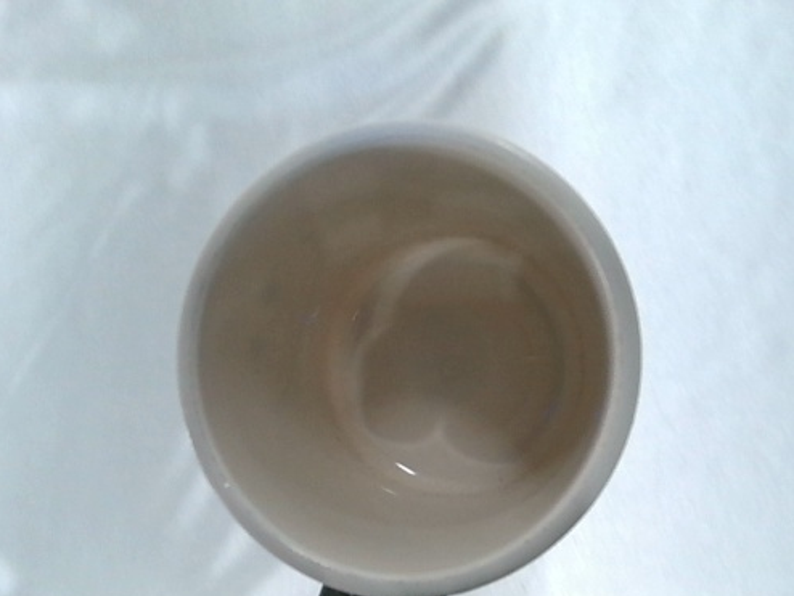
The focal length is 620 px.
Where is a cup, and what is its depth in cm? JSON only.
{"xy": [409, 338], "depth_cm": 20.3}
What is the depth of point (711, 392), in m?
0.279
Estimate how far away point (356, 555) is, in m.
0.135
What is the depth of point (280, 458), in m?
0.153
